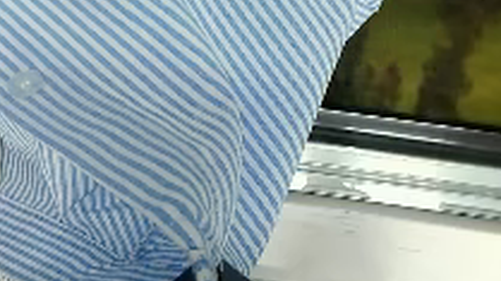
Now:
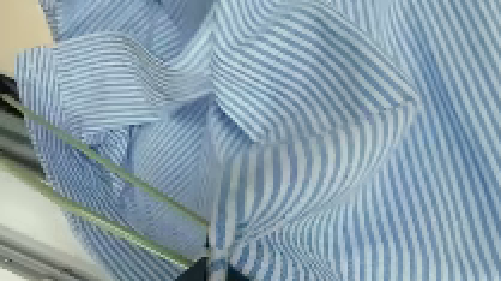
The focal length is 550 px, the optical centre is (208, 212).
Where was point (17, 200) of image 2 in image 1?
out of view
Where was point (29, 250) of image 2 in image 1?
out of view
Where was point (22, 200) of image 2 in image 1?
out of view
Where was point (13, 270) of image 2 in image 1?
out of view
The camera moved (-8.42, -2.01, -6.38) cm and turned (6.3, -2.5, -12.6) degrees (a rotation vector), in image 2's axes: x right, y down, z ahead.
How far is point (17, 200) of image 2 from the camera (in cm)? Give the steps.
In image 1: out of view, so can't triangulate
Estimated depth ≈ 52.3 cm
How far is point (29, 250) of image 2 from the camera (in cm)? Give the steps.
In image 1: out of view, so can't triangulate
Estimated depth ≈ 54.3 cm
